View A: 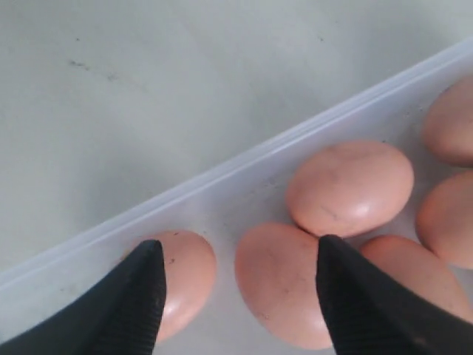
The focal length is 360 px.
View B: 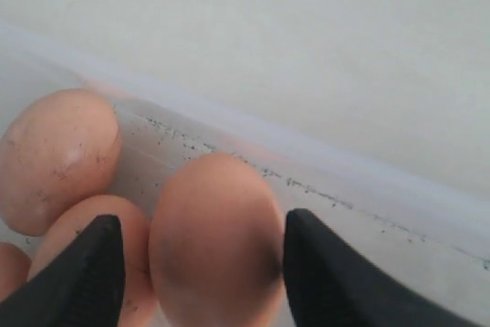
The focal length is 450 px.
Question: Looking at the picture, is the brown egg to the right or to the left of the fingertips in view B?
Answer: left

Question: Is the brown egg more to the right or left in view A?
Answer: right

